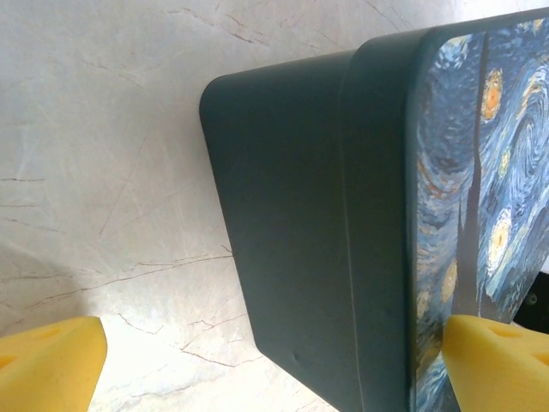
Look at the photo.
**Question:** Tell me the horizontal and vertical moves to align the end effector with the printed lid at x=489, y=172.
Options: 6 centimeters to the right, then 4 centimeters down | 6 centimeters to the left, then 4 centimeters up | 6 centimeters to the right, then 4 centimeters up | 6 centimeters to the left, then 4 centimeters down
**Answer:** 6 centimeters to the right, then 4 centimeters up

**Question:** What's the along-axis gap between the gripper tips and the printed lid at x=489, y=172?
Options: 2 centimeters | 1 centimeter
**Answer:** 2 centimeters

